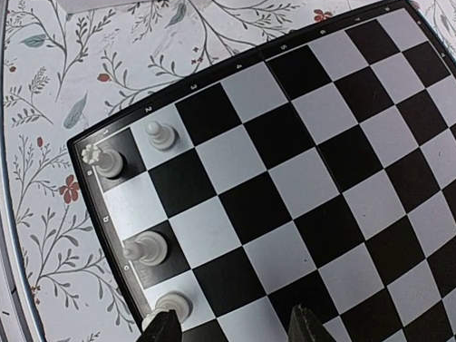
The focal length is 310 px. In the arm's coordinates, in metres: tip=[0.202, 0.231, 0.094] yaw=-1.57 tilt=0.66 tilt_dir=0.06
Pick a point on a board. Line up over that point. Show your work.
Board: at (334, 180)
Spot straight below the gripper: (239, 287)
Error right in the picture ≈ 0.057 m
Error up in the picture ≈ 0.058 m
Picture right, in the arm's axes = (cos(yaw), sin(yaw)) = (cos(-1.57), sin(-1.57)) = (0.001, -1.000)
Picture up, in the arm's axes = (-sin(yaw), cos(yaw)) = (1.000, 0.001)
Move = error right · picture right + error up · picture up = 0.057 · (0.001, -1.000) + 0.058 · (1.000, 0.001) = (0.058, -0.057) m
Goal = tip + move = (0.202, 0.231) + (0.058, -0.057) = (0.260, 0.174) m
Distance to move = √(0.058² + (-0.057)²) = 0.081 m
Lined up before the move (within 0.02 m)? 0.081 ≥ 0.02, so no
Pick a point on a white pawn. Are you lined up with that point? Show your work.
White pawn: at (161, 133)
Spot straight below the gripper: (239, 287)
Error right in the picture ≈ -0.041 m
Error up in the picture ≈ 0.087 m
Picture right, in the arm's axes = (cos(yaw), sin(yaw)) = (cos(-1.57), sin(-1.57)) = (0.001, -1.000)
Picture up, in the arm's axes = (-sin(yaw), cos(yaw)) = (1.000, 0.001)
Move = error right · picture right + error up · picture up = -0.041 · (0.001, -1.000) + 0.087 · (1.000, 0.001) = (0.087, 0.041) m
Goal = tip + move = (0.202, 0.231) + (0.087, 0.041) = (0.289, 0.272) m
Distance to move = √(0.087² + 0.041²) = 0.096 m
Lined up (within 0.02 m)? 0.096 ≥ 0.02, so no
